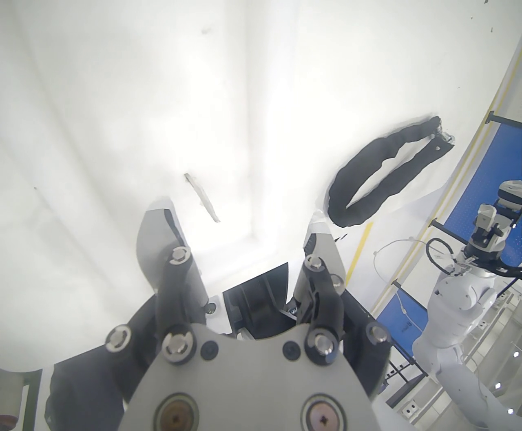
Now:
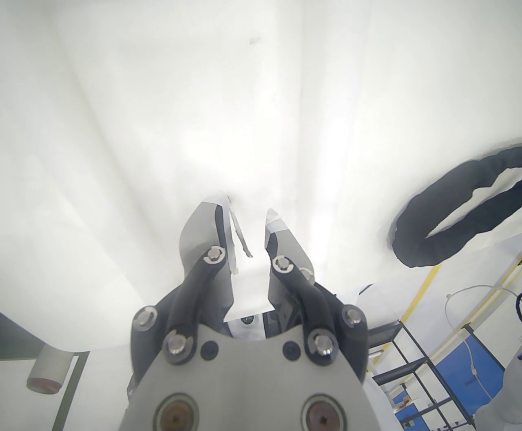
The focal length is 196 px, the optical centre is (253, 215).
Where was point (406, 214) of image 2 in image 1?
[336, 184]
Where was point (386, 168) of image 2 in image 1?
[317, 146]
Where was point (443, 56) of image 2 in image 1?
[354, 53]
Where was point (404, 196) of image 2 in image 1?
[333, 169]
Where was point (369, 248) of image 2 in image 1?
[311, 217]
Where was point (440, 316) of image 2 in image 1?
[373, 275]
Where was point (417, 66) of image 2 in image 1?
[335, 61]
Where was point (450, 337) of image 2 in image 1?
[384, 292]
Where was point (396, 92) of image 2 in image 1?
[320, 82]
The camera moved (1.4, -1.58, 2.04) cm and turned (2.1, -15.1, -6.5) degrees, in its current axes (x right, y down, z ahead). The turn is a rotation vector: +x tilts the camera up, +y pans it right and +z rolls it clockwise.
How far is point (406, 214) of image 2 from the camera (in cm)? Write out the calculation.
In image 1: (336, 184)
Lens distortion: too large to triangulate
Depth by eye ≈ 21.7 cm
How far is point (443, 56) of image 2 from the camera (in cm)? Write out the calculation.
In image 1: (354, 53)
Lens distortion: too large to triangulate
Depth by eye ≈ 13.3 cm
